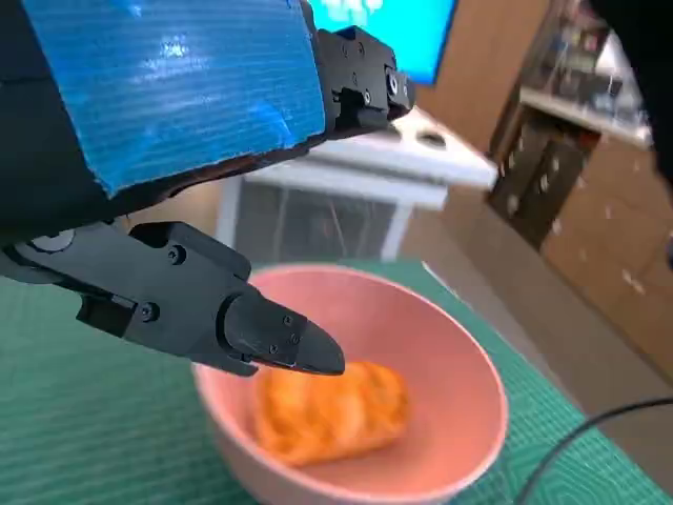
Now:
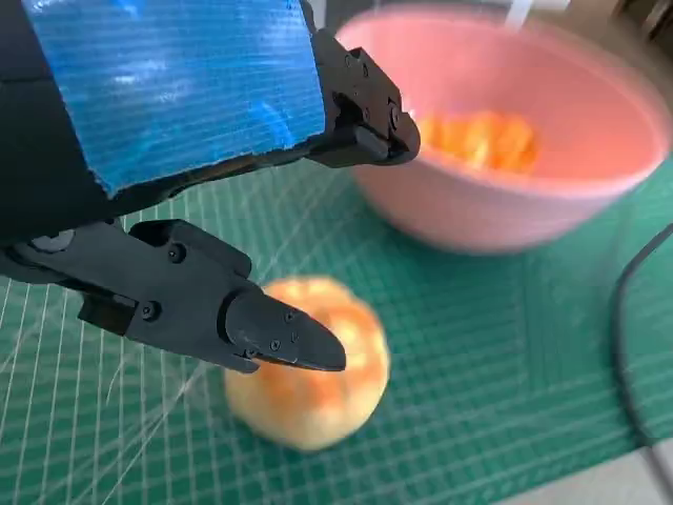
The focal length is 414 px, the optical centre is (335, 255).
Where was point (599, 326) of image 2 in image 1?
out of view
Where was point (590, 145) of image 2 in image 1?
[452, 391]
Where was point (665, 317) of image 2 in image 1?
out of view
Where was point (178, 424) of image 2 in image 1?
out of view
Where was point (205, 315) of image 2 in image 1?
on the gripper
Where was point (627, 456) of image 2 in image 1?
out of view
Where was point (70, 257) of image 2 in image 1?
on the gripper
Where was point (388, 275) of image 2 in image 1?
out of view
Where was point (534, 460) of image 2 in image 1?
out of view
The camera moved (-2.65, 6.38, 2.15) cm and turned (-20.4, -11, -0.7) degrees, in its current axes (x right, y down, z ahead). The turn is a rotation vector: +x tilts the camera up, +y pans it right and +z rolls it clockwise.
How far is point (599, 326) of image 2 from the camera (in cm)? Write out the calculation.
In image 1: out of view, so can't triangulate
Estimated depth ≈ 26.1 cm
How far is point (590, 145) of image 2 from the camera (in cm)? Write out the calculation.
In image 1: (452, 391)
Lens distortion: small
Without the rotation = (452, 391) rotated by (20.4, 11, 0.7) degrees = (535, 245)
Disparity in y = 245 − 145 = 100 px
Pixels from centre = 245 − 255 = -10 px
Depth = (focal length × move down − pixels from centre × move ahead) / disparity = (414 × 6.38 − (-10) × 2.15) / 100 = (2641.32 − (-21.5)) / 100 = 2662.82 / 100 = 26.6 cm
